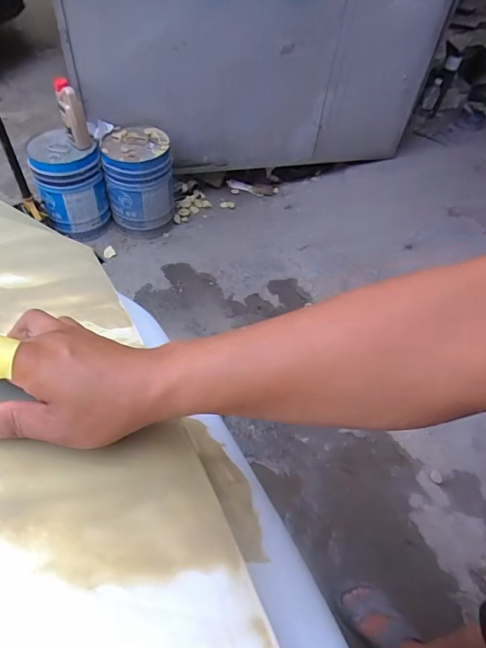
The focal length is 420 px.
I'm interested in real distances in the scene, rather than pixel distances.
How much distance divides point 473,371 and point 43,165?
5.190ft

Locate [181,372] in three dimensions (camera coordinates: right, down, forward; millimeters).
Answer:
(-39, 30, 254)

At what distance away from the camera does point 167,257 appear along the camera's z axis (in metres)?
1.666

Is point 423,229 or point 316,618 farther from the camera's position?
point 423,229

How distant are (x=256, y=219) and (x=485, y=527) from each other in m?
1.356

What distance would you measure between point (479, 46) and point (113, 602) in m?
2.723

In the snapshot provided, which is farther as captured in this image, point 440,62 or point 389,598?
point 440,62

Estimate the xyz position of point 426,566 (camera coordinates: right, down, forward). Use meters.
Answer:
(0.446, 0.596, 1.029)

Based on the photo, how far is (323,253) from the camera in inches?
67.08

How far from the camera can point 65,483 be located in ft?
0.852

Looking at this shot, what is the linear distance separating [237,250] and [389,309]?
151.6 cm

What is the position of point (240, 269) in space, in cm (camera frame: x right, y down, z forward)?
(-1.5, -21.5, 168.1)

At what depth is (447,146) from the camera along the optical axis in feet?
7.147

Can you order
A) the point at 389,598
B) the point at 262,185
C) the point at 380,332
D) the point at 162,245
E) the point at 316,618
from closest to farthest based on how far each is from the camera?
the point at 380,332
the point at 316,618
the point at 389,598
the point at 162,245
the point at 262,185

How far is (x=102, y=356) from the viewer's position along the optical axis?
0.255m

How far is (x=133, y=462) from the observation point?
286 millimetres

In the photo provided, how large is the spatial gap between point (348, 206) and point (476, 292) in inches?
66.98

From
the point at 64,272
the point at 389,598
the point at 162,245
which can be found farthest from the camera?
the point at 162,245

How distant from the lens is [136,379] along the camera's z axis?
0.250 metres

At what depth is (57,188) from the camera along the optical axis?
1.515m

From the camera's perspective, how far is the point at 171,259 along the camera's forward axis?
166.1 cm

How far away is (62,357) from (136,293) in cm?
132.2

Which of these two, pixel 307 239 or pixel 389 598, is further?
pixel 307 239
